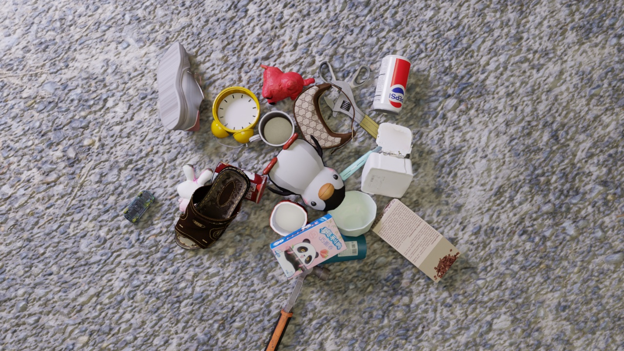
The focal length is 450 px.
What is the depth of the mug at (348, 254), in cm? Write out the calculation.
Edges: (322, 262), (365, 256)
Actual size ≈ 10.6 cm
Apparent size = √((365 − 322)² + (262 − 256)²) = 43 px
Depth = focal length × actual size / apparent size = 450 × 10.6 / 43 = 110.9 cm
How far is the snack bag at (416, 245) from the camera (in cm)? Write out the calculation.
Edges: (382, 212), (450, 267)
Actual size ≈ 20.9 cm
Apparent size = √((450 − 382)² + (267 − 212)²) = 87 px
Depth = focal length × actual size / apparent size = 450 × 20.9 / 87 = 108.1 cm
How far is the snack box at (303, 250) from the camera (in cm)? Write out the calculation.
Edges: (278, 262), (338, 230)
Actual size ≈ 15.3 cm
Apparent size = √((338 − 278)² + (262 − 230)²) = 68 px
Depth = focal length × actual size / apparent size = 450 × 15.3 / 68 = 101.2 cm
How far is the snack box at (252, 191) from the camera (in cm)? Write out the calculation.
Edges: (213, 174), (264, 191)
Actual size ≈ 12.9 cm
Apparent size = √((264 − 213)² + (191 − 174)²) = 54 px
Depth = focal length × actual size / apparent size = 450 × 12.9 / 54 = 107.5 cm
